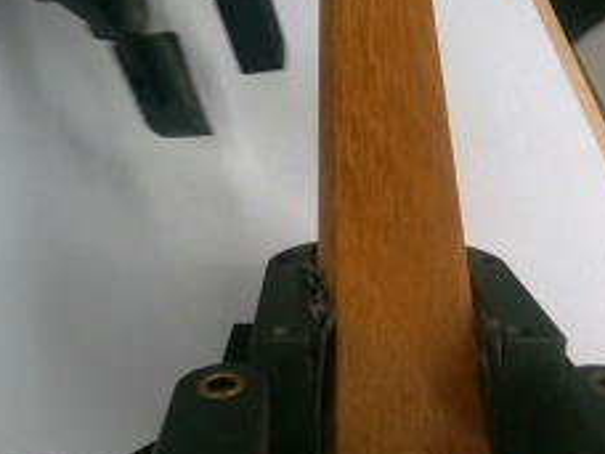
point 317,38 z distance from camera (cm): 33.9
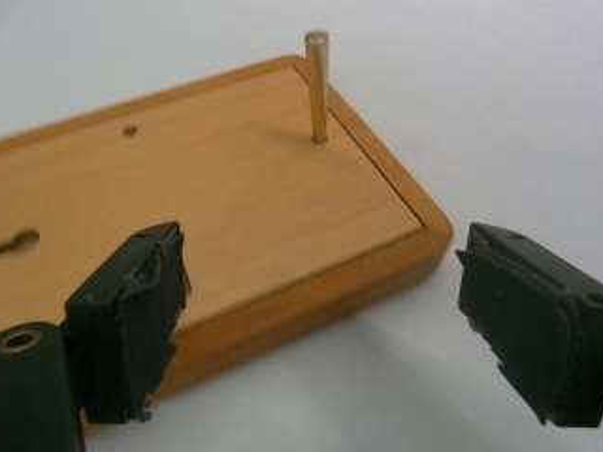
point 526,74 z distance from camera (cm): 22.0
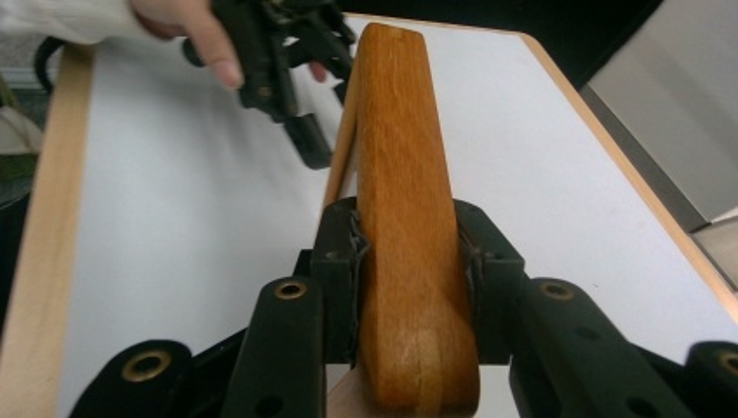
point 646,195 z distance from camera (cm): 41.3
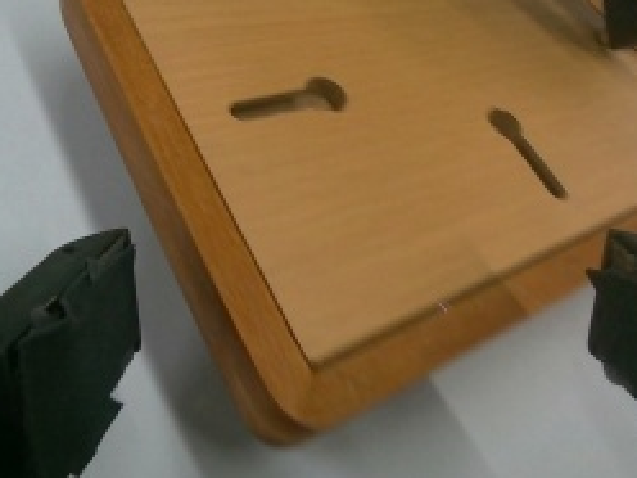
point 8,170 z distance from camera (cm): 13.2
